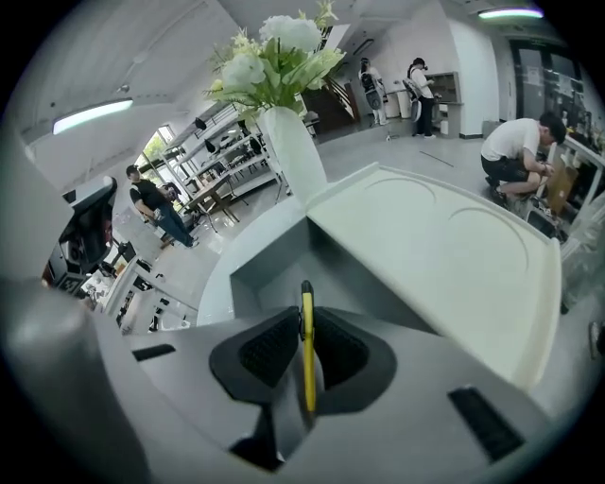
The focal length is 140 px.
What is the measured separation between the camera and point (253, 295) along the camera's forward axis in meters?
0.192

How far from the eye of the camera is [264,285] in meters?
0.207

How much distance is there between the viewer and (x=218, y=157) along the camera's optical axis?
2066 mm

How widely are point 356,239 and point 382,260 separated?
0.031m

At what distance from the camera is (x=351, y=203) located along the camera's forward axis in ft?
0.525

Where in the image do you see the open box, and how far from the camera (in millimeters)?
(270, 266), 198 millimeters

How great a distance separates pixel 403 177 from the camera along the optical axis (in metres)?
0.161

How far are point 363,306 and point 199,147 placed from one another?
3468 millimetres

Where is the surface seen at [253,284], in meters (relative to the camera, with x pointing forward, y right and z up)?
(0.197, -0.080, -0.070)

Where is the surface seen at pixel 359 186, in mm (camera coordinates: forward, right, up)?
(179, 69, 67)

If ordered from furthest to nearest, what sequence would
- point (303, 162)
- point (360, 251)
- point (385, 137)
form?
point (385, 137)
point (303, 162)
point (360, 251)

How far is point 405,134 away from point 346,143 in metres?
1.256

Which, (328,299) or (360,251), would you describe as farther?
(328,299)

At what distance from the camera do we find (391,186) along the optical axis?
156 millimetres

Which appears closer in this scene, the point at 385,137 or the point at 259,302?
the point at 259,302

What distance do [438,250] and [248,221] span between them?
2098 mm

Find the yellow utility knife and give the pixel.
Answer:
(307, 366)

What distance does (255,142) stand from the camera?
2.043 meters

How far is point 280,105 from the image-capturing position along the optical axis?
6.62 inches
